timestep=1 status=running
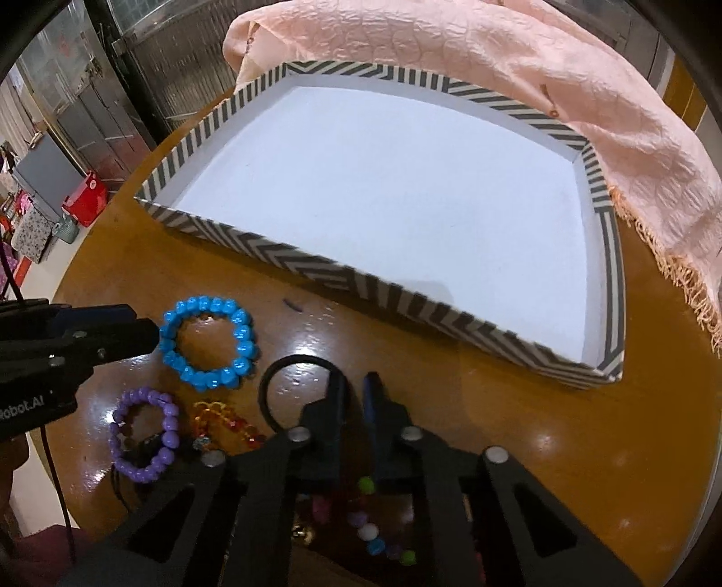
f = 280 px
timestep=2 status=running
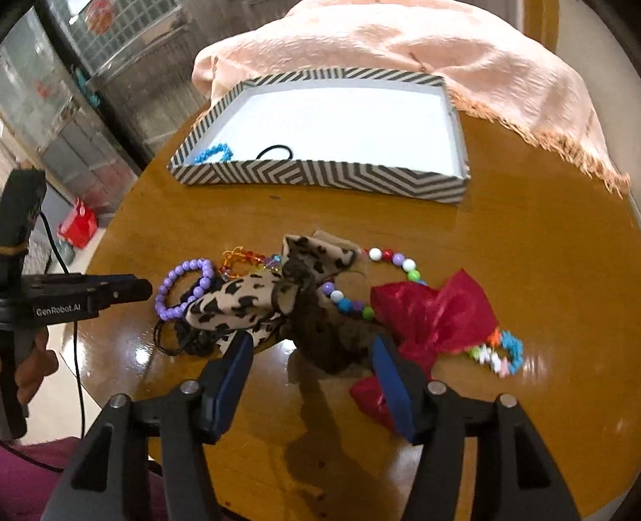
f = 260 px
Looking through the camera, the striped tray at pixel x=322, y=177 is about 22.5 centimeters away.
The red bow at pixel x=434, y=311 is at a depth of 14.1 centimeters.
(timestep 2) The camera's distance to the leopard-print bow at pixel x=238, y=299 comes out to 9.7 centimeters.
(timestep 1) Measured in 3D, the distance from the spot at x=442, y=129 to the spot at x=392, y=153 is 6.1 centimeters.
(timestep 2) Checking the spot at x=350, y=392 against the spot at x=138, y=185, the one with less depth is the spot at x=350, y=392.
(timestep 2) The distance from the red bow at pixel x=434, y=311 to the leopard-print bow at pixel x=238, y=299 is 11.1 centimeters.
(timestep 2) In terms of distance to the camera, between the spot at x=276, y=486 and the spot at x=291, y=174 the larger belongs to the spot at x=291, y=174.
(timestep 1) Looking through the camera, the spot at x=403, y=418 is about 8.9 centimeters away.
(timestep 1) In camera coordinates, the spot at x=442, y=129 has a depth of 19.3 centimeters.
